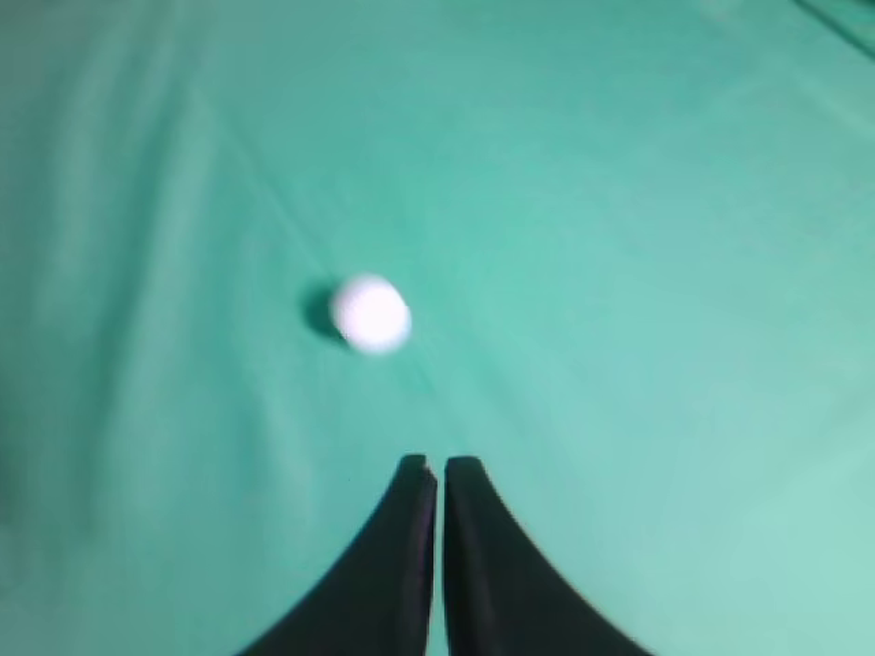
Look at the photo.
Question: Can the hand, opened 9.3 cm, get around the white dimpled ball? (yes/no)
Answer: yes

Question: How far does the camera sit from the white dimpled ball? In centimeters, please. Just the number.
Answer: 38.6

